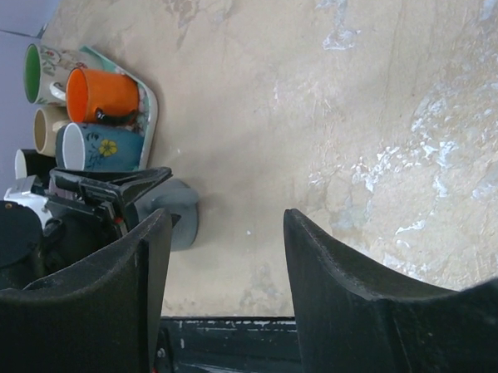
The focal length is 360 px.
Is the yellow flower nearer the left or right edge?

left

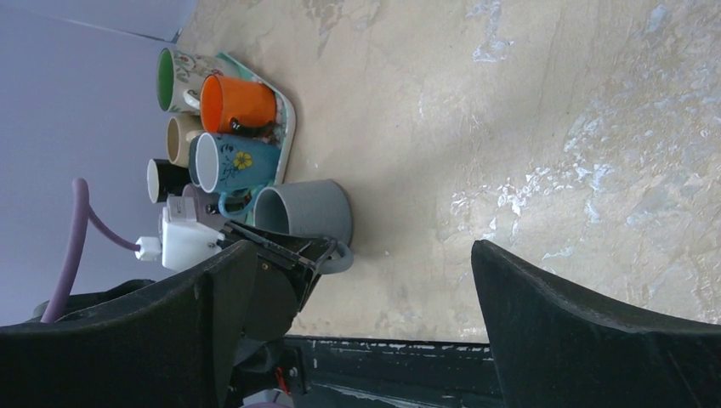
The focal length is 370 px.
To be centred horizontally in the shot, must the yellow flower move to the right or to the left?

right

